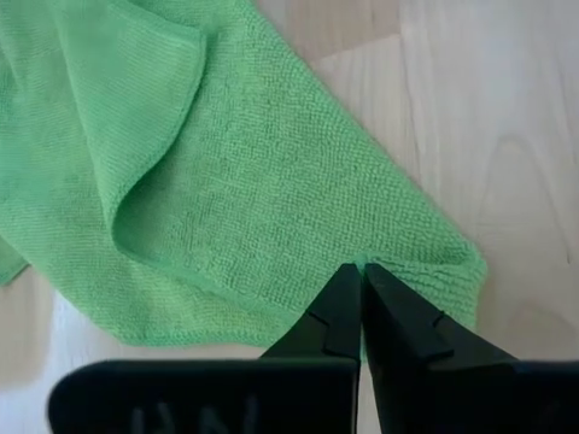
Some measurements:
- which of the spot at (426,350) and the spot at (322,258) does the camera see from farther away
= spot at (322,258)
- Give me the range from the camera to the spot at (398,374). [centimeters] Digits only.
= 6.6
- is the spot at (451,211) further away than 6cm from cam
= yes
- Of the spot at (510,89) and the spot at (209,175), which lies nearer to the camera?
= spot at (510,89)
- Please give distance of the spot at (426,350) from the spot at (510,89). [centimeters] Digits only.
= 9.7
